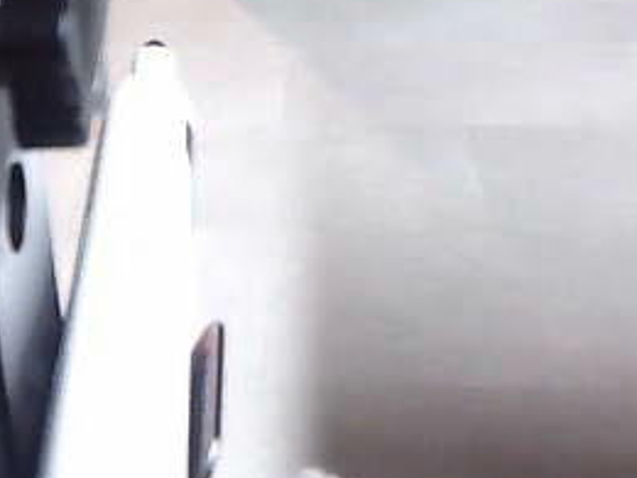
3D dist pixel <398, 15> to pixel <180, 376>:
2.0m.
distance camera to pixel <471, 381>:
1.3m.
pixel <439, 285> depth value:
1.4m.
